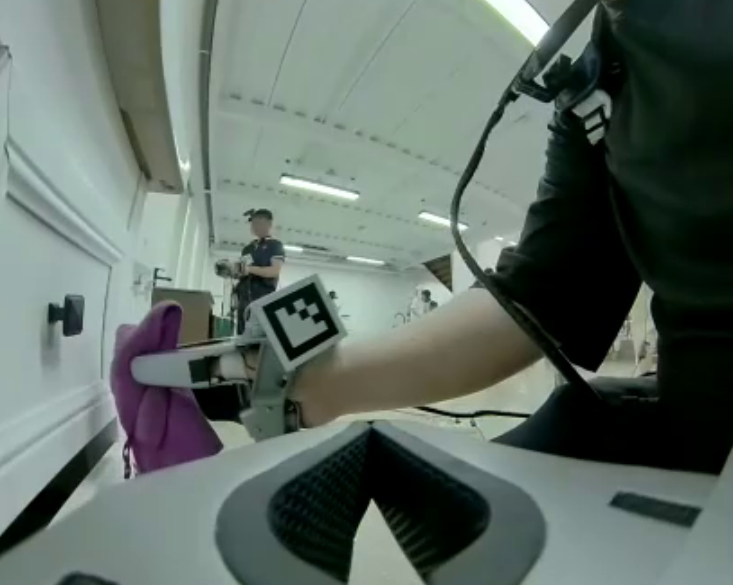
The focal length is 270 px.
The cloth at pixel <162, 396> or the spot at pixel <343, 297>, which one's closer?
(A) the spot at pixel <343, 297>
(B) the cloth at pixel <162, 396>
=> (B)
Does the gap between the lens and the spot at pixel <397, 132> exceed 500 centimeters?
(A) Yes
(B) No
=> (B)
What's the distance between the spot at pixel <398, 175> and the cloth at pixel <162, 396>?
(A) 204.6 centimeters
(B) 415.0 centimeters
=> (B)
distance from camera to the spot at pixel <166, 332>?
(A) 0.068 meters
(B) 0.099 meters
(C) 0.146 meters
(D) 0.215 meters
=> (D)
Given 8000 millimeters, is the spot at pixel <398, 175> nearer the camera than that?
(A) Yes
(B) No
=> (A)
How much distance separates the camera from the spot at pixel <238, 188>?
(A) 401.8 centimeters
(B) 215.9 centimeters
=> (A)
